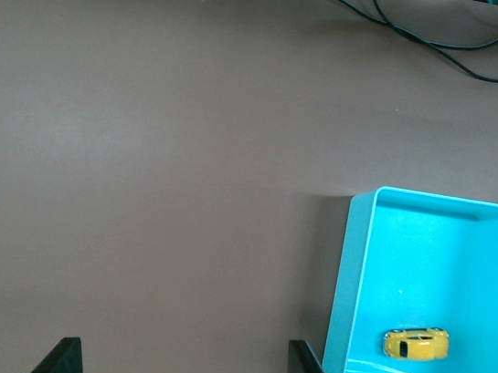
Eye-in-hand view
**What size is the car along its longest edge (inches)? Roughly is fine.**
I'd say 4 inches.

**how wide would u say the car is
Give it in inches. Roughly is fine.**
2 inches, roughly.

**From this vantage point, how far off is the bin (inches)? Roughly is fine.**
Somewhere near 20 inches.

